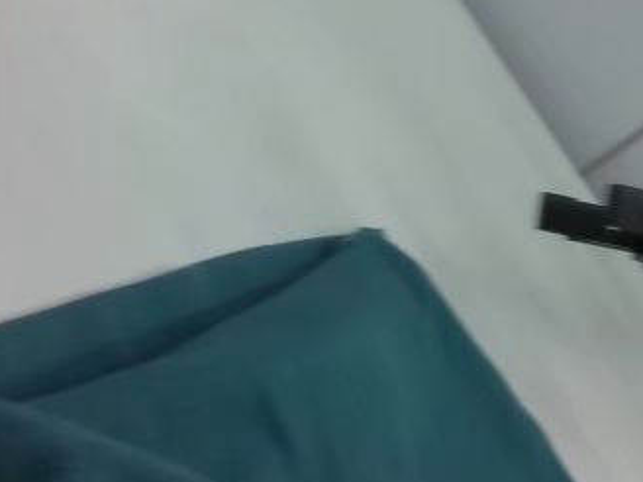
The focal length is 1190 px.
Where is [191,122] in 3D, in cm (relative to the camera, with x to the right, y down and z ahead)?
(-6.1, -5.6, 55.9)

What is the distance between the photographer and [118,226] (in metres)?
0.473

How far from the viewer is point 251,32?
661mm

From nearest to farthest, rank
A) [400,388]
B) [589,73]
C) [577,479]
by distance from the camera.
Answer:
[400,388] → [577,479] → [589,73]

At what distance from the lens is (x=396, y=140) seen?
0.726 m

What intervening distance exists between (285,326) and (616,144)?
54.2 centimetres

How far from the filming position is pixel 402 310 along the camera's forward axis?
0.591 metres

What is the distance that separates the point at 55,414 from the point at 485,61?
2.105 feet

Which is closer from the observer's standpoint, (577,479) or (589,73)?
(577,479)

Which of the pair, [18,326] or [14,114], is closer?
[18,326]

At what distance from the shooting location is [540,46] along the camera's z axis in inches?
39.24

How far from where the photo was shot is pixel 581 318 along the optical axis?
0.783 metres

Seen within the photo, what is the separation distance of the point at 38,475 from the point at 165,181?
0.633 ft

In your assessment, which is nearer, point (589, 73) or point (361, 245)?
point (361, 245)

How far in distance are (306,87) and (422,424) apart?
219 mm

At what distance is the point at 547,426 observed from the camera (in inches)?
25.77

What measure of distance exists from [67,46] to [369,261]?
0.182 metres

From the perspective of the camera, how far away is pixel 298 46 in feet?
2.288

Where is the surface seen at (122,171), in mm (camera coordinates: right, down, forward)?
(-83, -29, 496)

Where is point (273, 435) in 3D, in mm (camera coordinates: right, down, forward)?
(-18, 72, 446)

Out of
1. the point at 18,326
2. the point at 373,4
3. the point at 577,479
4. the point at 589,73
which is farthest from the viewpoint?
the point at 589,73

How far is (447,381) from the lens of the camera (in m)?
0.585

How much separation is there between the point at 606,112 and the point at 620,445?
0.350m
